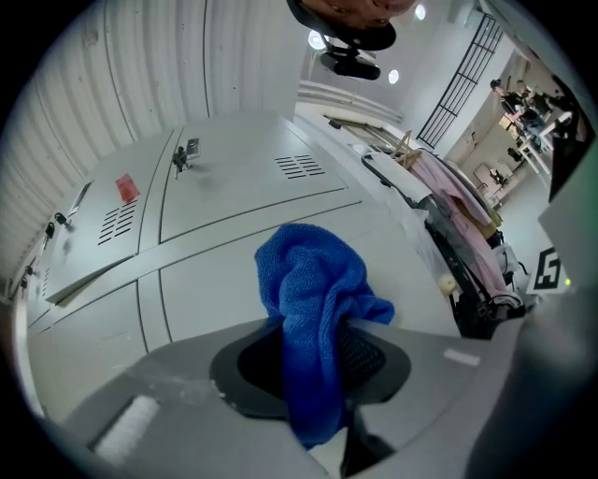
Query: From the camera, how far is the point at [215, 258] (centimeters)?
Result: Around 11 cm.
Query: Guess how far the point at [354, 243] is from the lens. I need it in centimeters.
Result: About 15 cm.
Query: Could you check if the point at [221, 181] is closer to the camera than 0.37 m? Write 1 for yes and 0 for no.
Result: 1
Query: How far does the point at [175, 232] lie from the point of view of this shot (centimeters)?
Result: That's 12 cm.
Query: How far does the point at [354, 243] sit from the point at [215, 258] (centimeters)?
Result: 14 cm or so.
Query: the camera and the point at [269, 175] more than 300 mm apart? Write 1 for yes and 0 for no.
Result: 0
